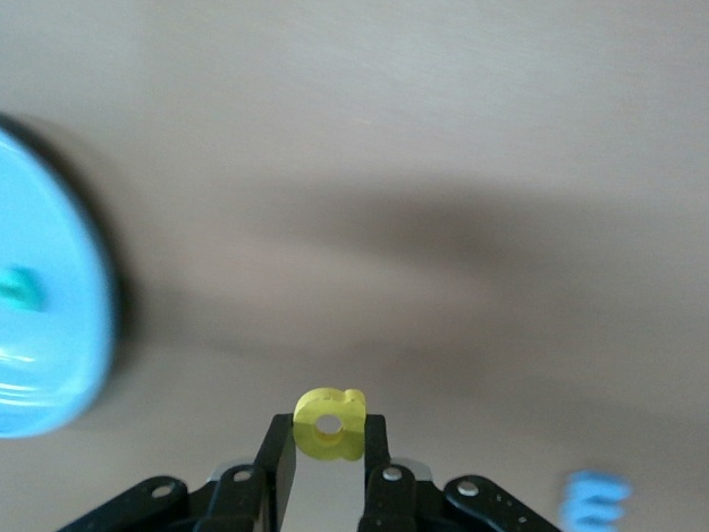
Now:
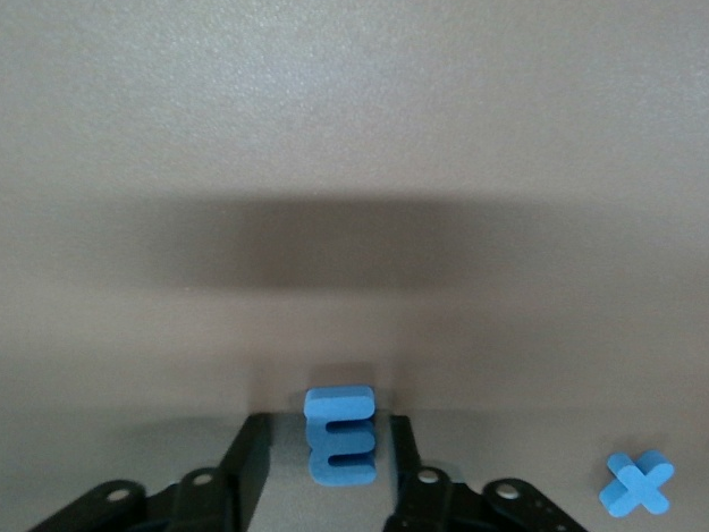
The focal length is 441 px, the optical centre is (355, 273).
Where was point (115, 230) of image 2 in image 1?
[493, 357]
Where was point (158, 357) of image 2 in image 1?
[490, 430]
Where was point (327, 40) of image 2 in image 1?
[668, 279]
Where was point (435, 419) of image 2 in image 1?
[662, 512]
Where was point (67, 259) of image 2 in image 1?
[458, 366]
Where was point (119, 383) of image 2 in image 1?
[460, 439]
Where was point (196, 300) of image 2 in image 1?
[527, 404]
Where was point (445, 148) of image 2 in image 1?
out of view
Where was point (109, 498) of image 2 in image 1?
on the gripper
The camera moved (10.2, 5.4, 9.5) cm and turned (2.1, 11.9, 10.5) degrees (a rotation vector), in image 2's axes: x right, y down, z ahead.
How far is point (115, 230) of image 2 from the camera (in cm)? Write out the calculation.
In image 1: (493, 357)
Lens distortion: small
With the camera's turn undone = (493, 357) rotated by (-2.1, -11.9, -10.5) degrees = (412, 352)
Disparity in x = 412 - 115 = 297 px
Pixels from centre = 412 - 355 = 57 px
Depth = (focal length * move right - pixels from centre * move ahead) / disparity = (441 * 10.2 - 57 * 9.5) / 297 = (4498.2 - 541.5) / 297 = 3956.7 / 297 = 13.3 cm
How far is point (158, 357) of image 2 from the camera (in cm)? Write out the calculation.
In image 1: (490, 430)
Lens distortion: small
With the camera's turn undone = (490, 430) rotated by (-2.1, -11.9, -10.5) degrees = (423, 422)
Disparity in x = 423 - 158 = 265 px
Pixels from centre = 423 - 355 = 68 px
Depth = (focal length * move right - pixels from centre * move ahead) / disparity = (441 * 10.2 - 68 * 9.5) / 265 = (4498.2 - 646) / 265 = 3852.2 / 265 = 14.5 cm
